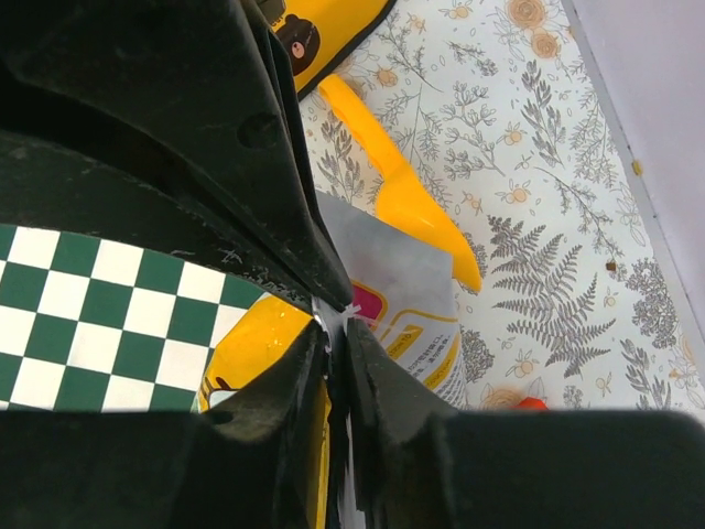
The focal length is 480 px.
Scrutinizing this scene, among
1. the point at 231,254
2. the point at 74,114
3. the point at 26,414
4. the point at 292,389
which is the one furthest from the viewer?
the point at 231,254

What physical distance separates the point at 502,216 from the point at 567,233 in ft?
0.203

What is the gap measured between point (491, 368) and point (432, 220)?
142 mm

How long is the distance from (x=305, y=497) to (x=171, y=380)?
0.348 m

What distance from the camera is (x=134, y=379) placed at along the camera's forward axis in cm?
38.6

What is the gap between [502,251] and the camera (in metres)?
0.433

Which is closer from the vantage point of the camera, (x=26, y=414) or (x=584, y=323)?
(x=26, y=414)

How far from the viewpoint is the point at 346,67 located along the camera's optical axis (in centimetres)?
45.4

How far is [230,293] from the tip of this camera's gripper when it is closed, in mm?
275

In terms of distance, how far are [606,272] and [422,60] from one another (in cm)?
26.3

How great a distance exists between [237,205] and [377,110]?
0.379 m

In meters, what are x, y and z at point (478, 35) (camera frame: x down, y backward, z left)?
(-0.225, -0.472, -0.124)

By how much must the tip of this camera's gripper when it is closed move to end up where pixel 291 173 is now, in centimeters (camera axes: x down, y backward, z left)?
(-3.8, 5.3, 0.7)

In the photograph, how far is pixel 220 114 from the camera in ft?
0.242

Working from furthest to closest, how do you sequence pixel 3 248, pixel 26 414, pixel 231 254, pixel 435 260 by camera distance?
pixel 3 248 → pixel 435 260 → pixel 231 254 → pixel 26 414

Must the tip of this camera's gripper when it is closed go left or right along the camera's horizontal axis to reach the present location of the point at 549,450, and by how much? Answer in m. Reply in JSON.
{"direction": "right", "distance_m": 0.018}

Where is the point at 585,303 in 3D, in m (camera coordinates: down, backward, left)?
(0.035, -0.430, -0.208)

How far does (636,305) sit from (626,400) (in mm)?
85

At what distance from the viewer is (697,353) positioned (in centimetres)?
43.0

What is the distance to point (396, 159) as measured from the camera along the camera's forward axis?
40.3 centimetres

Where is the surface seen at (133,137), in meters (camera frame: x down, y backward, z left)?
(-0.021, -0.077, 0.036)

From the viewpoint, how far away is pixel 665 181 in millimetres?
447

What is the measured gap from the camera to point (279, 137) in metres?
0.086

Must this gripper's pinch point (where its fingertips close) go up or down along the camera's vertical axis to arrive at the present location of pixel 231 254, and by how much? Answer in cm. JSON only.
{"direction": "up", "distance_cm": 2.2}

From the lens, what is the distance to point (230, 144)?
3.20 inches

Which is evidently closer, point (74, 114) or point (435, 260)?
point (74, 114)
